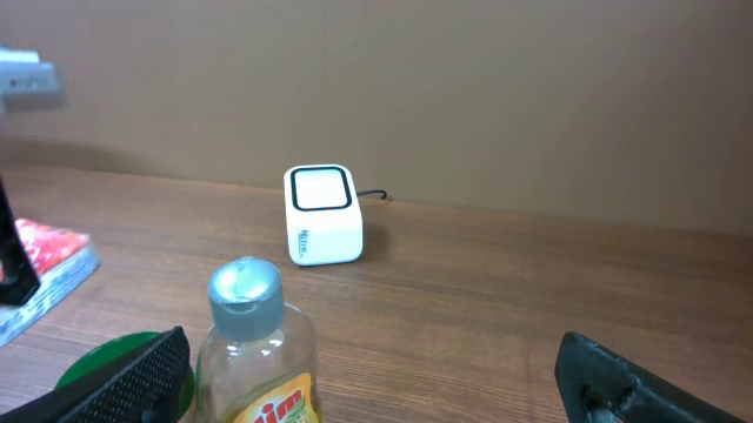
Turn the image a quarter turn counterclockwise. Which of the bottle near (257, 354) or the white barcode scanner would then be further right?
The bottle.
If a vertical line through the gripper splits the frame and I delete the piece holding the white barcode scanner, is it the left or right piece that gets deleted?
Left.
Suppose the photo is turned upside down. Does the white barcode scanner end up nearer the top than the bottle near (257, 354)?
No.
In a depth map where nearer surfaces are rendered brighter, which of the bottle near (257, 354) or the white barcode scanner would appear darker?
The white barcode scanner.
